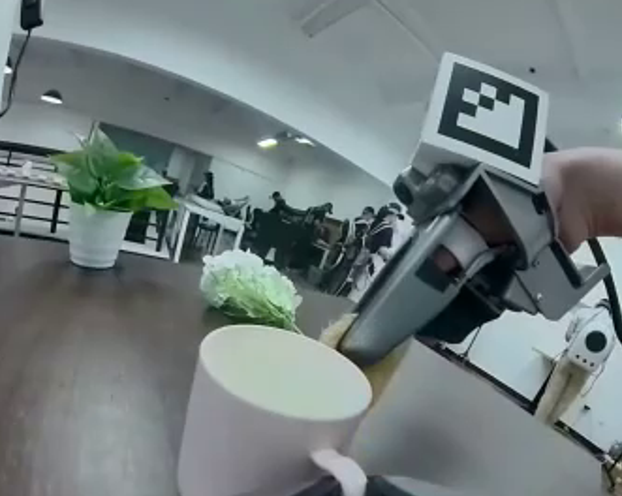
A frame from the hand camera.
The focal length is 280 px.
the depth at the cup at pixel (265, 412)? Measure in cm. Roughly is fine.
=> Approximately 10 centimetres
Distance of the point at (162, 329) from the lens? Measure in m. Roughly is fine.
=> Approximately 0.30 metres
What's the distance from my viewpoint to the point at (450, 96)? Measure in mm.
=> Approximately 137 millimetres
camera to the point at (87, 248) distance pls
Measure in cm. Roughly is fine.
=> Approximately 41 centimetres
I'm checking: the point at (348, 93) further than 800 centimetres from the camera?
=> No
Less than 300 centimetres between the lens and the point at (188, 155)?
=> No
